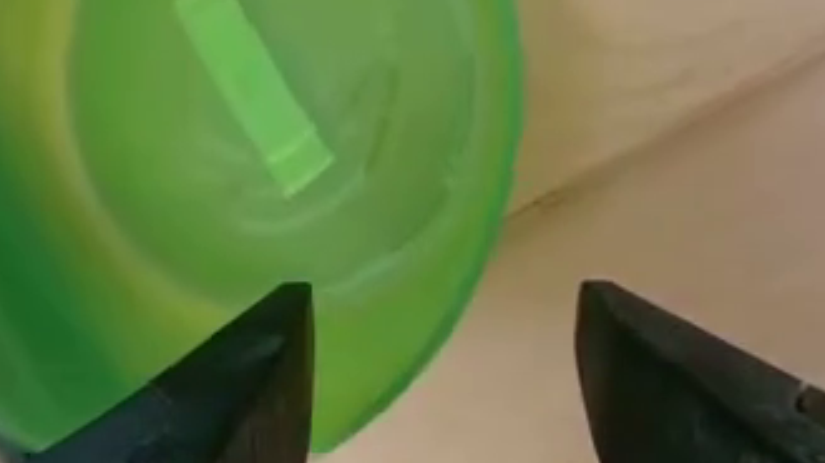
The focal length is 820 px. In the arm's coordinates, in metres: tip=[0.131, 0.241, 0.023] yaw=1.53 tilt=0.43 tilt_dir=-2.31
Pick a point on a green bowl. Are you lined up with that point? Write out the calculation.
Green bowl: pixel (172, 81)
Spot straight below the gripper: (500, 287)
Offset right in the image: about -0.063 m
Offset up in the image: about 0.036 m
Image right, in the arm's axes = (cos(yaw), sin(yaw)) = (cos(1.53), sin(1.53)) = (0.041, 0.999)
Image up, in the arm's axes = (-sin(yaw), cos(yaw)) = (-0.999, 0.041)
Move = offset right * image right + offset up * image up = -0.063 * (0.041, 0.999) + 0.036 * (-0.999, 0.041) = (-0.039, -0.061) m
Goal = tip + move = (0.131, 0.241) + (-0.039, -0.061) = (0.092, 0.180) m
Length of the move = sqrt((-0.039)^2 + (-0.061)^2) = 0.072 m
Lined up (within 0.02 m)? 0.072 >= 0.02, so no
